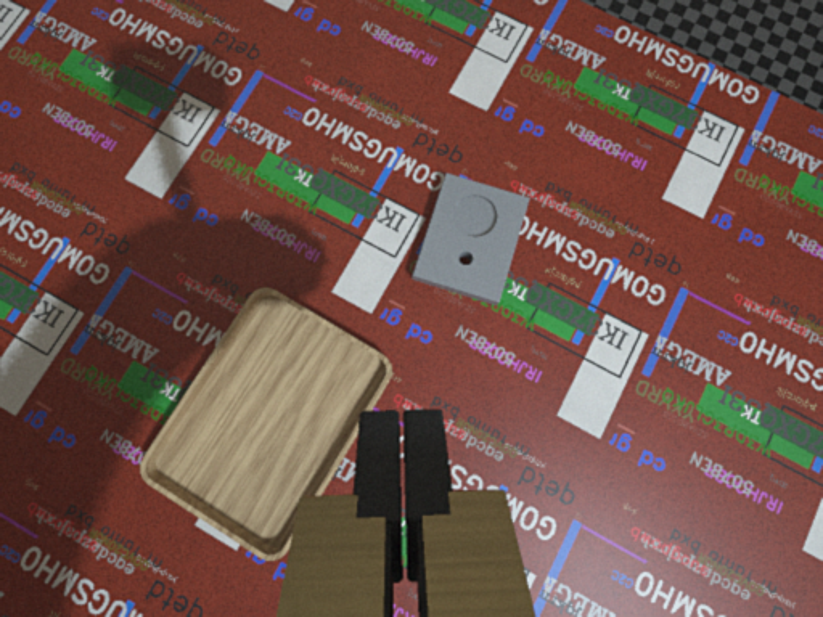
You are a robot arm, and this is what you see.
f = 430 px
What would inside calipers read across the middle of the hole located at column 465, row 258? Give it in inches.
0.4
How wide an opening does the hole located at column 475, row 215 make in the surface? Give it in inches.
1.2
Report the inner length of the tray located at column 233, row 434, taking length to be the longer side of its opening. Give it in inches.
5.4
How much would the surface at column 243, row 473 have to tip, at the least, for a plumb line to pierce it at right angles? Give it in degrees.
0
